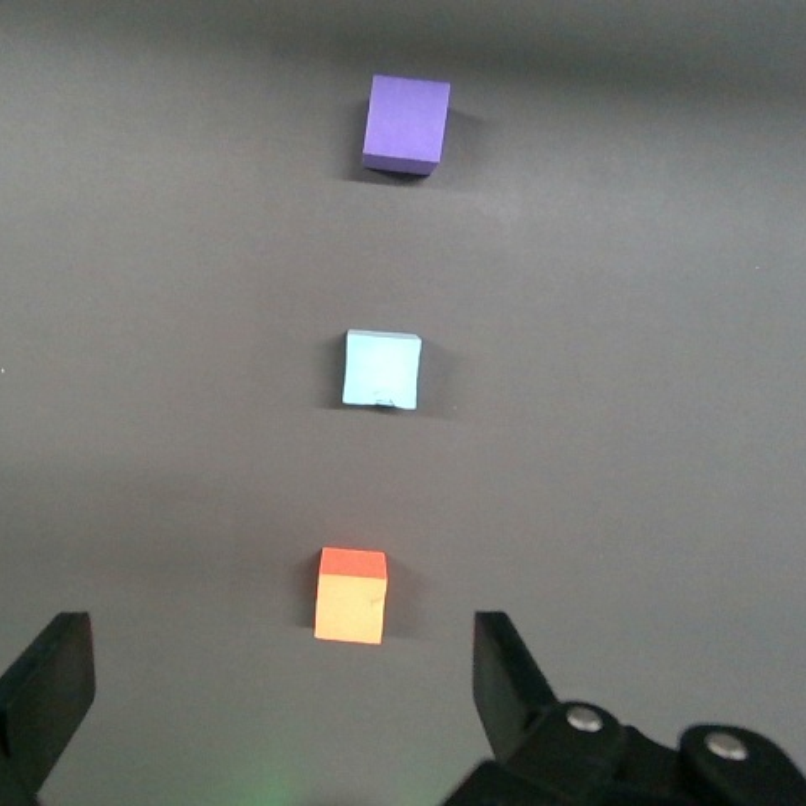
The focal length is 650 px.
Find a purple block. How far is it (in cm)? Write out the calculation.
Pixel: (407, 108)
Edge pixels: (399, 172), (411, 79)
Size in pixels = sqrt((411 - 399)^2 + (172 - 79)^2) = 94 px
Real size: about 7.0 cm
Distance from the camera = focal length * real size / size in pixels = 650 * 7.0 / 94 = 48.4 cm
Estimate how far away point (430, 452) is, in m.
0.607
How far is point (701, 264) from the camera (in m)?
0.563
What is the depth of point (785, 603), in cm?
60.8
